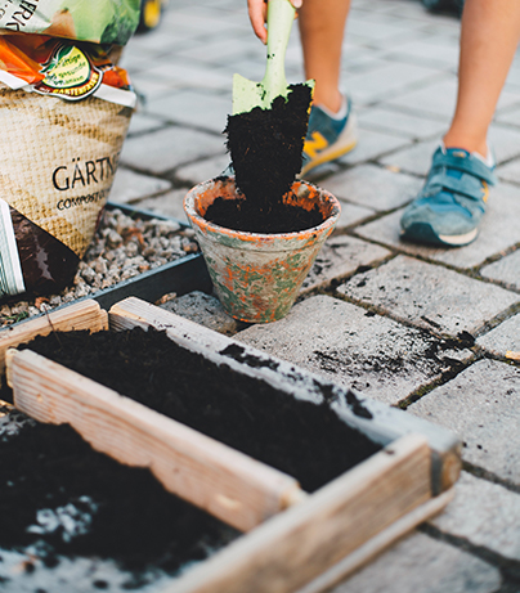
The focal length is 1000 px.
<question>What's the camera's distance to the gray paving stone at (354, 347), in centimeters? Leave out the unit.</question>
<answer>107.1</answer>
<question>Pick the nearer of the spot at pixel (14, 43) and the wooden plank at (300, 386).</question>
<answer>wooden plank at (300, 386)</answer>
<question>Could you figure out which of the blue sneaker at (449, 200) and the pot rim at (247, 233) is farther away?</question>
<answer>blue sneaker</answer>
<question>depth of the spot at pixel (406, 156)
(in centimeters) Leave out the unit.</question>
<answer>159.3</answer>
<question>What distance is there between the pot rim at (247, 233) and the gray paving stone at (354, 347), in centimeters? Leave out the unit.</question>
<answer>17.5</answer>
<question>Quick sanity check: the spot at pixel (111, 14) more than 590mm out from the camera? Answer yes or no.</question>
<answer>yes</answer>
